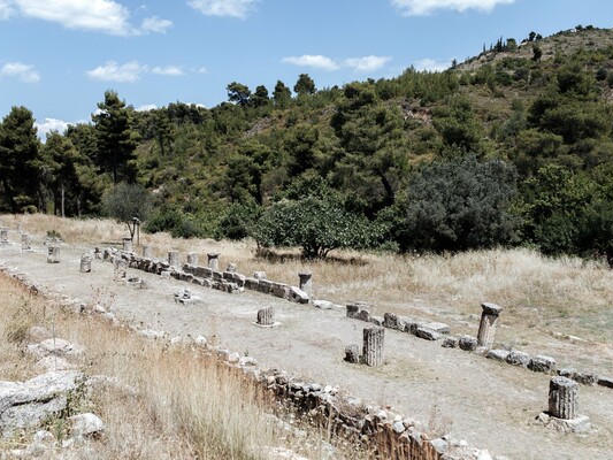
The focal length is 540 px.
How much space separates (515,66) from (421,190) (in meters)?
52.9

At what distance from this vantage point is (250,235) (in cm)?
3386

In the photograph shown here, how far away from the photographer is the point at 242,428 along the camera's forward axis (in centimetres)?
528

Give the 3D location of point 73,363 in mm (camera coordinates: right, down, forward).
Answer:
(-3332, 1912, 7665)

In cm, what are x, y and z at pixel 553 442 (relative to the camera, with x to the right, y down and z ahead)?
(341, 293, 751)

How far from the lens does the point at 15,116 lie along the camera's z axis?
43084mm

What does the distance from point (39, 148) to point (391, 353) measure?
4221 cm

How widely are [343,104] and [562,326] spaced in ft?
85.1

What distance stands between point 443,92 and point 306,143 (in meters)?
22.0

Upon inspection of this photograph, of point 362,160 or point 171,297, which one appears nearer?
point 171,297

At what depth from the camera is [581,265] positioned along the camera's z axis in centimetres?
2107

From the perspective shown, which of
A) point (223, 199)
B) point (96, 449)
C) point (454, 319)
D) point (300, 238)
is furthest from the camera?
point (223, 199)

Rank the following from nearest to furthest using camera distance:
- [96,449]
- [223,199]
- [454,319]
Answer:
[96,449] < [454,319] < [223,199]

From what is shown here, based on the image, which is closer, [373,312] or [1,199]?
[373,312]

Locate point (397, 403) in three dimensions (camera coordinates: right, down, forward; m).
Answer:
(1.43, 2.72, 8.51)

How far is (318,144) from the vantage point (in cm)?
4786

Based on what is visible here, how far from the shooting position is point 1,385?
560 cm

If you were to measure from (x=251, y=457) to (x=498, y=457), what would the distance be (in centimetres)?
341

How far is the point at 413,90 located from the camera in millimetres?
64997

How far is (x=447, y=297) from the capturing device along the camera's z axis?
18.4 m

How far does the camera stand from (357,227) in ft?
80.4

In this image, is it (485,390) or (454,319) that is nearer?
(485,390)

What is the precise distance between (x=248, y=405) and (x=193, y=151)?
67103 millimetres
